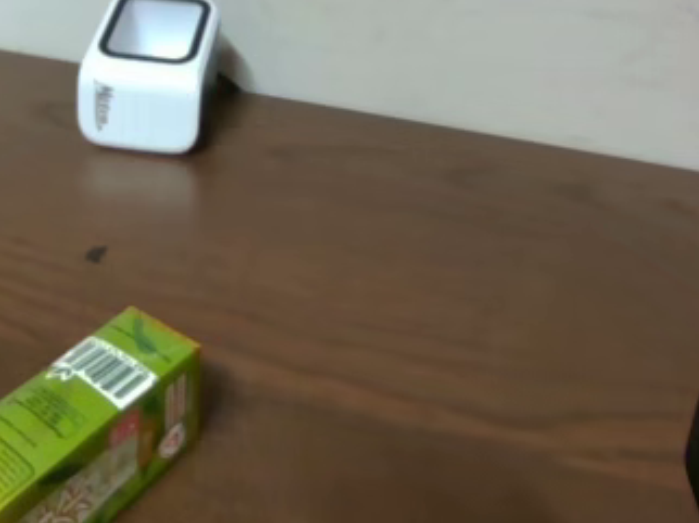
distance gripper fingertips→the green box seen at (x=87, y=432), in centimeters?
Around 15.1 centimeters to the green box seen at (x=87, y=432).
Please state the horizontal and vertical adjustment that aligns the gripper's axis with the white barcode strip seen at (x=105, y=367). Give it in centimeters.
To center the white barcode strip seen at (x=105, y=367) on the tool axis, the gripper moves 7.5 centimeters left and 8.3 centimeters down.
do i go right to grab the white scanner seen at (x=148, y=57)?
no
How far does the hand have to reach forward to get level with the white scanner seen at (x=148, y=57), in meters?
Close to 0.411 meters.
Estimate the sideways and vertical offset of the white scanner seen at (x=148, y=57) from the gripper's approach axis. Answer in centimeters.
Aligning the claw with the white scanner seen at (x=148, y=57) in gripper coordinates takes 12.1 centimeters left and 3.9 centimeters down.
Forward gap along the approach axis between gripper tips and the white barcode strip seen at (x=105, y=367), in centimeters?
That'd be 12.7 centimeters.
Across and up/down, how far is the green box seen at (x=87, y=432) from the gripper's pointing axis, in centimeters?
Aligning the claw with the green box seen at (x=87, y=432) in the gripper's frame takes 7.3 centimeters left and 8.7 centimeters down.
